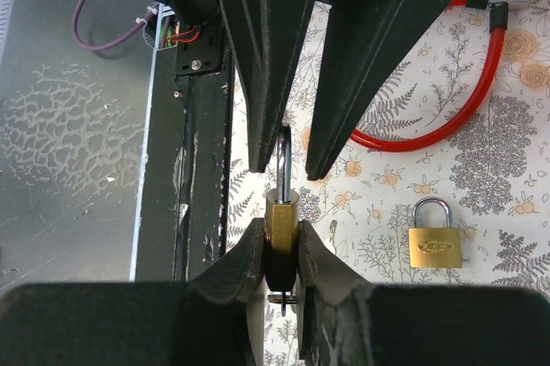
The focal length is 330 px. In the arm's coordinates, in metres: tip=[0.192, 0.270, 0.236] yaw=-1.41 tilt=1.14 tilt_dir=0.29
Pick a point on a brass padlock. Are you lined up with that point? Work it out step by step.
Brass padlock: pixel (281, 229)
Going straight down, the gripper lands at: (342, 251)
Offset right in the image ≈ 0.009 m (measured in the arm's xy plane; from this camera angle, the point appears left of the landing spot)
Offset up in the image ≈ -0.006 m (measured in the arm's xy plane; from this camera angle, the point appears above the landing spot)
Image right, in the arm's axes = (cos(yaw), sin(yaw)) = (cos(-1.41), sin(-1.41)) = (0.160, -0.987)
Image up, in the arm's axes = (-sin(yaw), cos(yaw)) = (0.987, 0.160)
Move = offset right × image right + offset up × image up = 0.009 × (0.160, -0.987) + (-0.006) × (0.987, 0.160) = (-0.004, -0.010) m
New position = tip + move = (0.192, 0.270) + (-0.004, -0.010) = (0.188, 0.260) m
Length of the move = √((-0.004)² + (-0.010)²) = 0.011 m
Lined up (within 0.02 m)? 0.011 < 0.02, so yes
